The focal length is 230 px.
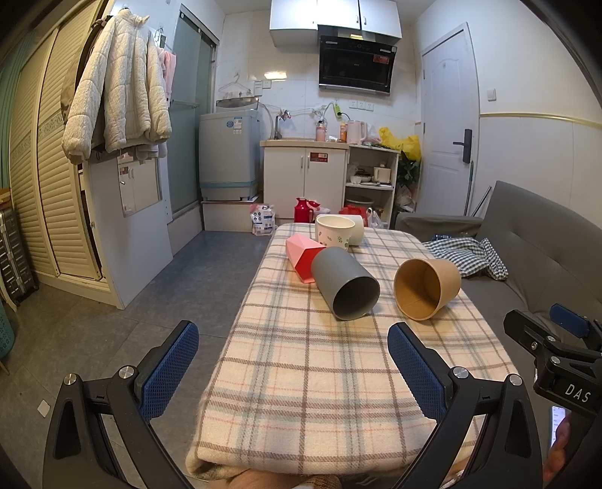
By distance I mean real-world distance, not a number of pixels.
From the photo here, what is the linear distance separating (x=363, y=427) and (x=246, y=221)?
6.394ft

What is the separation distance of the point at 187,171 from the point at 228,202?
0.457m

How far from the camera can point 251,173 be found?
6.121 feet

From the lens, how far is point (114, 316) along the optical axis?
920 mm

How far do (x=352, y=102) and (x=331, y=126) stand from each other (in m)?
0.359

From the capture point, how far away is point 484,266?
746 mm

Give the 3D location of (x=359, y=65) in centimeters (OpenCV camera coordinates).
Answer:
(65.1, -186.7, 160.2)

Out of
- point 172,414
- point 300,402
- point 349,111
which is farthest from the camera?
point 349,111

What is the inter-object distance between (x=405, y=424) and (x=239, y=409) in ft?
0.518

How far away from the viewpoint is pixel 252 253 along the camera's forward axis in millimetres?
1659

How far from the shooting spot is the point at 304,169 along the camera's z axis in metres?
1.867

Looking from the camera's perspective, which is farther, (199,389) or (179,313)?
(179,313)

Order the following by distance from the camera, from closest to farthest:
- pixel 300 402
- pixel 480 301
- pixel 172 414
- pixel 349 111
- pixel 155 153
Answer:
pixel 300 402, pixel 172 414, pixel 480 301, pixel 155 153, pixel 349 111

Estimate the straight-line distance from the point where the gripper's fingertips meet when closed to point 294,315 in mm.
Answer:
181

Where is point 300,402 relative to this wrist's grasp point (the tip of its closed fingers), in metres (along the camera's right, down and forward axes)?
(0.007, 0.102, 0.059)

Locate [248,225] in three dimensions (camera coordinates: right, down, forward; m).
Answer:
(-0.388, -0.287, 2.007)

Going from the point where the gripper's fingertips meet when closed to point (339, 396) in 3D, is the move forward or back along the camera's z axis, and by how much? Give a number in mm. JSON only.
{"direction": "forward", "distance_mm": 64}

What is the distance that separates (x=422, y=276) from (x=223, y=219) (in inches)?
74.68

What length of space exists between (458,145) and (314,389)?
188.4cm

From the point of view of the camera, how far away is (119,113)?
572 mm

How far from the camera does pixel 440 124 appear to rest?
145.7 cm

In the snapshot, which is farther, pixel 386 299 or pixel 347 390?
pixel 386 299

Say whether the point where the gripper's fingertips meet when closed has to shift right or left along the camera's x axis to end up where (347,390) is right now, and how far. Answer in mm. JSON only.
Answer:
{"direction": "right", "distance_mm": 55}

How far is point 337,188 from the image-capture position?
1.911 meters

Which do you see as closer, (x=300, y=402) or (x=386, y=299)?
(x=300, y=402)

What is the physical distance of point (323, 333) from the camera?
0.907 feet

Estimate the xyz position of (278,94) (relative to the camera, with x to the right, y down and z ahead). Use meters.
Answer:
(-0.139, -1.643, 1.906)
